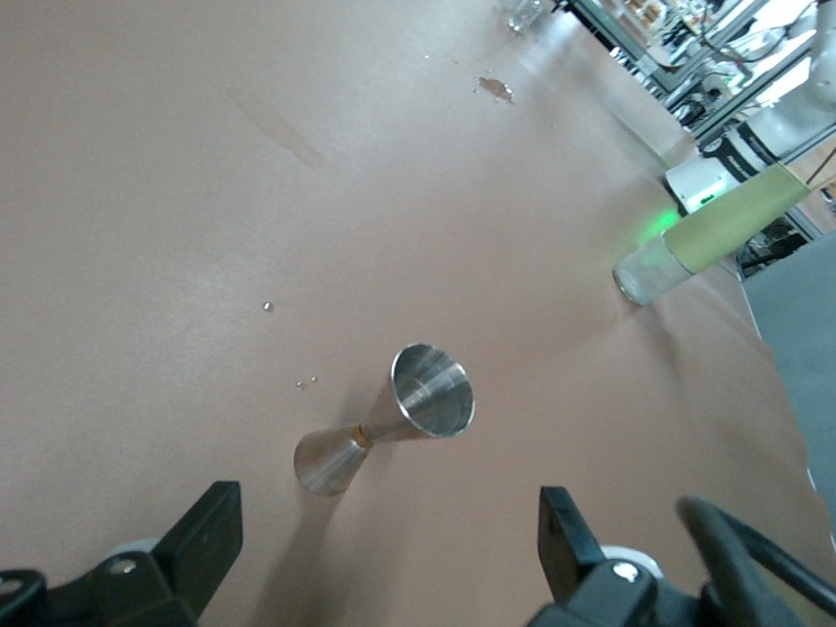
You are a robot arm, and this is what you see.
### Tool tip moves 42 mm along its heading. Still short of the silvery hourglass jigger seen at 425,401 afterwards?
Yes

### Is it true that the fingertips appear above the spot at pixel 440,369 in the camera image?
No

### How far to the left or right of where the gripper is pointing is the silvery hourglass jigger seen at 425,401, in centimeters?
Right: 1.2 cm

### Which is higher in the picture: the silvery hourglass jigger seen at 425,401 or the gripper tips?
The silvery hourglass jigger seen at 425,401

